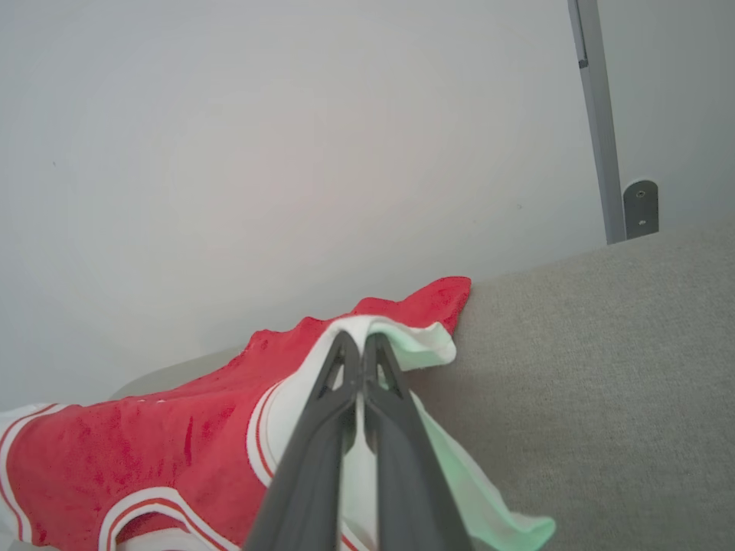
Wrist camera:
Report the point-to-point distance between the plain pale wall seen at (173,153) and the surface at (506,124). 0.486 m
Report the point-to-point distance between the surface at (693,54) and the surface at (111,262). 0.926 m
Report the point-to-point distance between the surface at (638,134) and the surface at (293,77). 0.448 m
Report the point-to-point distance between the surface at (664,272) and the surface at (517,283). 0.121 m
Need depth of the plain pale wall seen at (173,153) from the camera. 0.587 m
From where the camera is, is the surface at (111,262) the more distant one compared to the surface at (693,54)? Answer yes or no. yes
